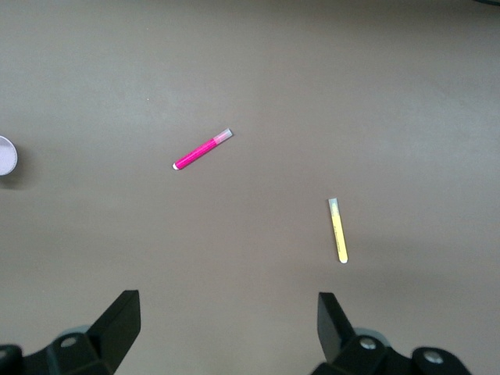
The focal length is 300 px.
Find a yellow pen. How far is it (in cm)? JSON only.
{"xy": [338, 231], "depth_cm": 60.5}
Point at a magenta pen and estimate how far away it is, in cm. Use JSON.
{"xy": [201, 151], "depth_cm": 60.0}
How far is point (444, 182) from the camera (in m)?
0.592
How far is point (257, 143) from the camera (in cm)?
60.0
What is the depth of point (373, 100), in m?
0.583
